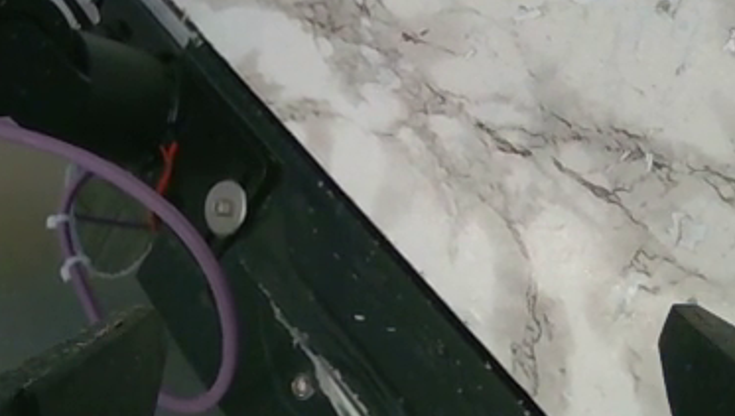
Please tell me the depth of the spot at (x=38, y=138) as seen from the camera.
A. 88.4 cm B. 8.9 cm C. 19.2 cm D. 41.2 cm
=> D
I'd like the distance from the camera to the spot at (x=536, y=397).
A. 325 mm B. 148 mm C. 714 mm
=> A
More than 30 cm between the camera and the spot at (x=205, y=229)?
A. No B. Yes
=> B
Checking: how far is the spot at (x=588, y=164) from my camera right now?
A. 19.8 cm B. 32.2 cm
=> B
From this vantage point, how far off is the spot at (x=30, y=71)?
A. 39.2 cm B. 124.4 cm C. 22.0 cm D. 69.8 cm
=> A
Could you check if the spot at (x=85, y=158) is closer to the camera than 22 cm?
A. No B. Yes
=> A
